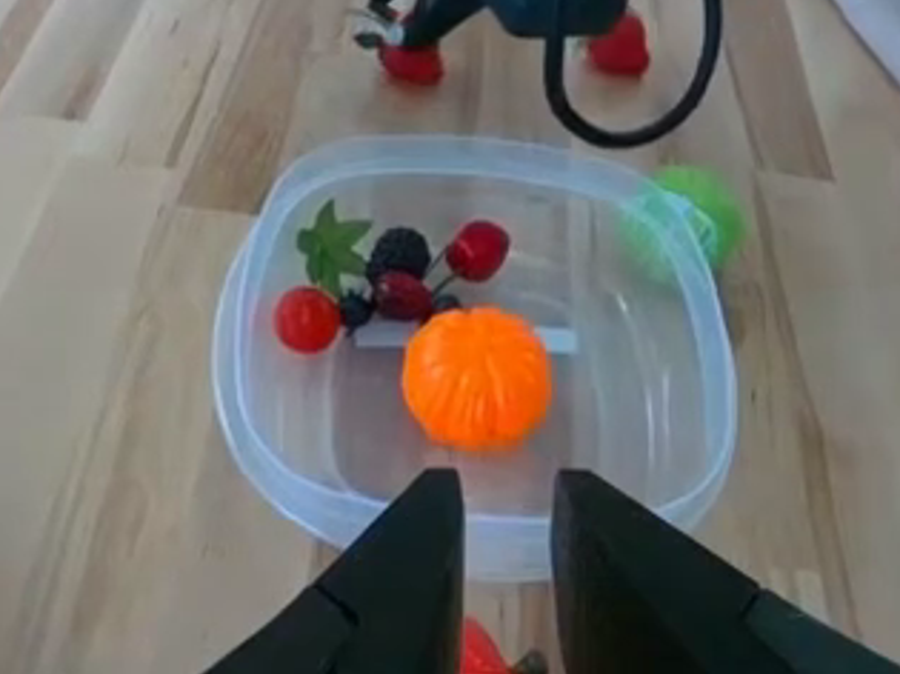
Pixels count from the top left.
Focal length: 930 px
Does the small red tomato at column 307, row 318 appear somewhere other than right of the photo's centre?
yes
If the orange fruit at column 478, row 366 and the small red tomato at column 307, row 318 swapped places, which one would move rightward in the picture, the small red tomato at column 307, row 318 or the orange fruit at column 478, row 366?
the small red tomato
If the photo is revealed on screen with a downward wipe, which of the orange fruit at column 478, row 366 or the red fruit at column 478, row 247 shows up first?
the red fruit
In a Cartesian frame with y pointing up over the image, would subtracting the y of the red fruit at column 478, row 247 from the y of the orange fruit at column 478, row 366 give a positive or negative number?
negative
